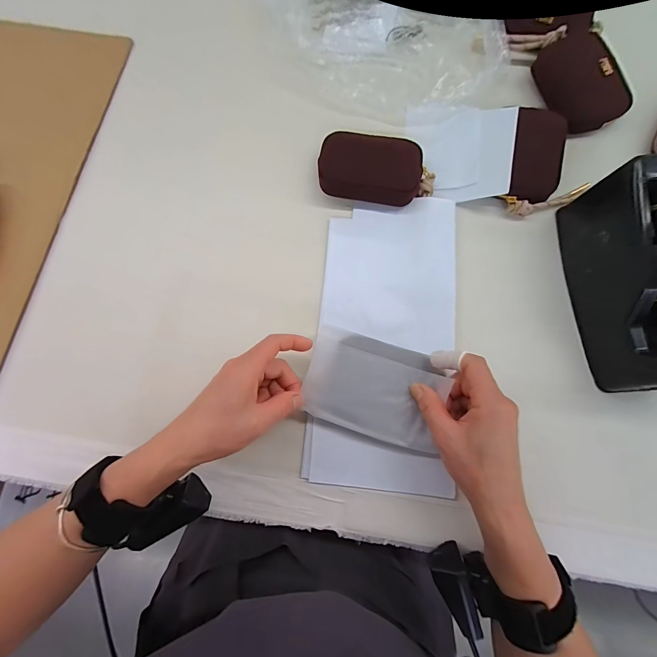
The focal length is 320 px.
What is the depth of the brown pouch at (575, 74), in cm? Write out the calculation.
Edges: (568, 30), (616, 119)
Actual size ~ 11.8 cm
Size in pixels = sqrt((616 - 568)**2 + (119 - 30)**2) = 101 px
Distance = focal length * actual size / size in pixels = 320 * 11.8 / 101 = 37.4 cm
